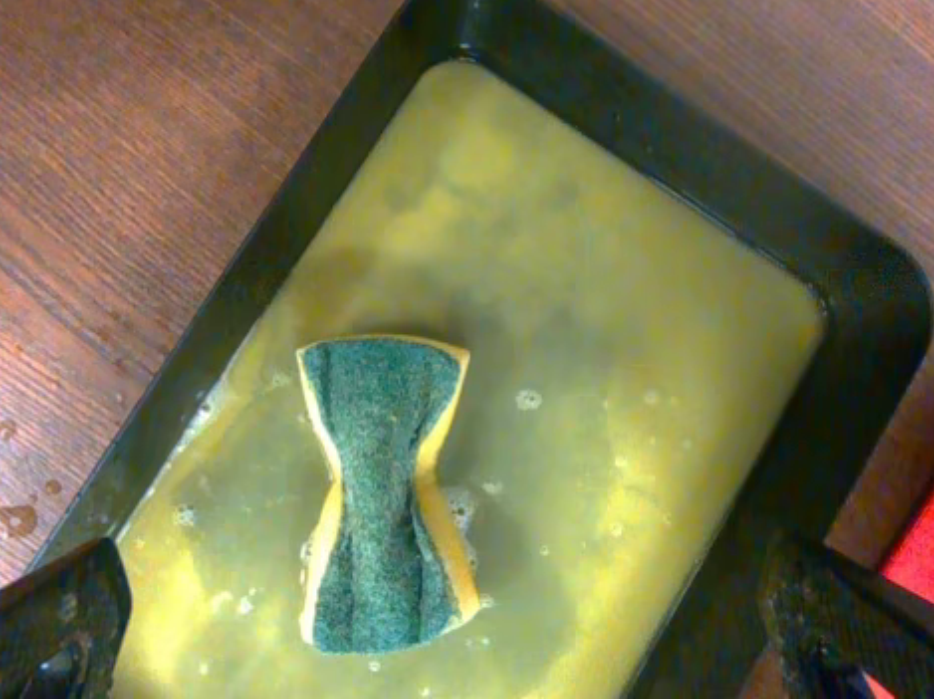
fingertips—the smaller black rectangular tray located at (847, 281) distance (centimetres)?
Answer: ~19.5 centimetres
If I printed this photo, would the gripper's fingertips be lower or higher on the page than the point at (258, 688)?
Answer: higher
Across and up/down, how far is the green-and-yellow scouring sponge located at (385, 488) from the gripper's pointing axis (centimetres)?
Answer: 1.8 centimetres left and 4.7 centimetres down
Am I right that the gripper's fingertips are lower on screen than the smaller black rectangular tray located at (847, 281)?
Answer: yes
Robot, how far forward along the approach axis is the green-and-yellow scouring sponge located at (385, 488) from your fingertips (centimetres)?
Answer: ~7.7 centimetres
